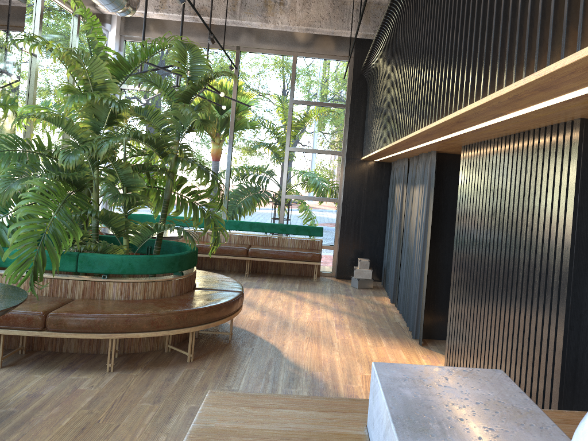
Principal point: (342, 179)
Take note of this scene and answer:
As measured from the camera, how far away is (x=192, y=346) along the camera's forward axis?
170 inches

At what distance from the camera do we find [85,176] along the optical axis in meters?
5.04

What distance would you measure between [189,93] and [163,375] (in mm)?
2637

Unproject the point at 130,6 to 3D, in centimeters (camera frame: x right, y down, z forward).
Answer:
(-275, -223, 658)

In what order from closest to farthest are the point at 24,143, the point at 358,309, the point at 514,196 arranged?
the point at 514,196 < the point at 24,143 < the point at 358,309

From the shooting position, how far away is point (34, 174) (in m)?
4.44

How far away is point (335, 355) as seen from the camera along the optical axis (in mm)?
4763

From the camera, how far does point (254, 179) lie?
8728 millimetres

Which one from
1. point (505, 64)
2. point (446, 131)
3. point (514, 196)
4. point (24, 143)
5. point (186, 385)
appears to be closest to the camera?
point (505, 64)

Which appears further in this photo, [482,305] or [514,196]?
[482,305]

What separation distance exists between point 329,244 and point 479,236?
5.13m

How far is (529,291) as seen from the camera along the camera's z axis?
9.57ft

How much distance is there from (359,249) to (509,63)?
6.67 metres

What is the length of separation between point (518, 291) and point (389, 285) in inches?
180

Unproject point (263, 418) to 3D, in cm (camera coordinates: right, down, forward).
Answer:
(-19, 56, 119)

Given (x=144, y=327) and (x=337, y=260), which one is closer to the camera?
(x=144, y=327)

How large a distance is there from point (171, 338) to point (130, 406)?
1223 mm

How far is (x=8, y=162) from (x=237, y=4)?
4.40 metres

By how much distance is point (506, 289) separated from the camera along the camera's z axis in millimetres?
3263

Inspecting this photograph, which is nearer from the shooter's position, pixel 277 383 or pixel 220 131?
pixel 277 383

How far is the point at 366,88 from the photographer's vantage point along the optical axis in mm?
8603

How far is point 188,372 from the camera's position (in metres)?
4.08

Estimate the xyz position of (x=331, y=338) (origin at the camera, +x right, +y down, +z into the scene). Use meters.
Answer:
(-0.12, 1.64, 5.28)
